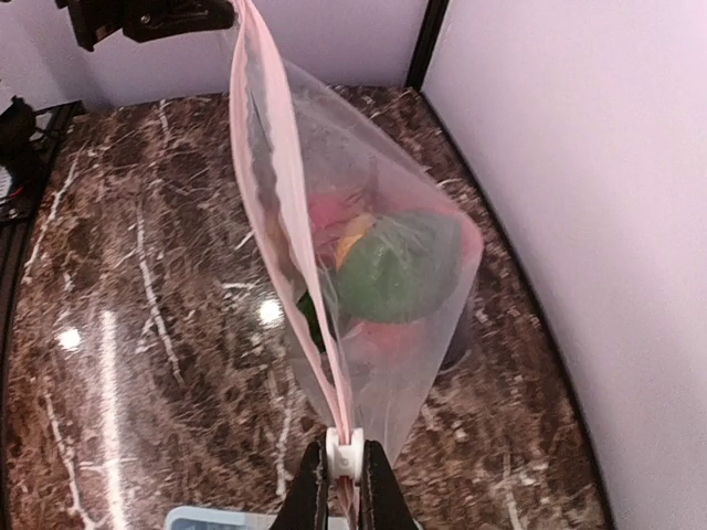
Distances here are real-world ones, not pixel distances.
- the spot at (103, 258) / the spot at (75, 509) distance: 31.3cm
- the spot at (649, 125) distance from lens: 29.7cm
- depth at the spot at (475, 438): 38.3cm
- direct distance the spot at (554, 497)–the spot at (526, 126): 50.5cm
- lens-to-spot at (288, 443) distance: 35.8cm
- the spot at (526, 126) camera distance: 48.7cm
- farther item, the spot at (75, 509) vs the spot at (103, 258): The spot at (103, 258)
- Euclidean the spot at (288, 443)–the spot at (649, 125): 51.5cm
